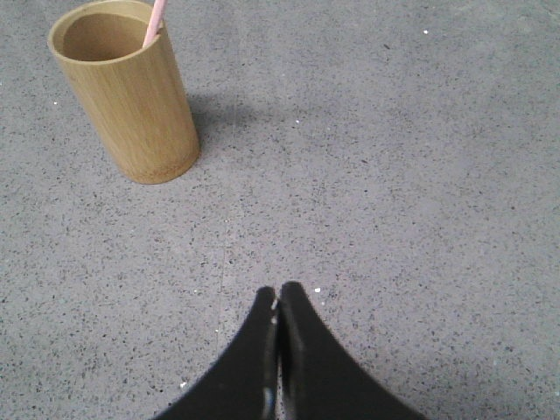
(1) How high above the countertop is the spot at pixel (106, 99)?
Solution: 10.2cm
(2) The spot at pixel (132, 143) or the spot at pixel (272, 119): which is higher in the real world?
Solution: The spot at pixel (132, 143)
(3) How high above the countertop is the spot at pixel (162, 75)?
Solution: 10.6cm
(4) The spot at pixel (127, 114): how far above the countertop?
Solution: 8.7cm
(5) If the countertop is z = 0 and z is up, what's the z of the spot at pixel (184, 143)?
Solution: 3.4cm
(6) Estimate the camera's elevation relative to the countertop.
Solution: 29.9cm
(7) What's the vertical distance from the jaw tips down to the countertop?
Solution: 18.6cm
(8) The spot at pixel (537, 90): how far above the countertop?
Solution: 0.0cm
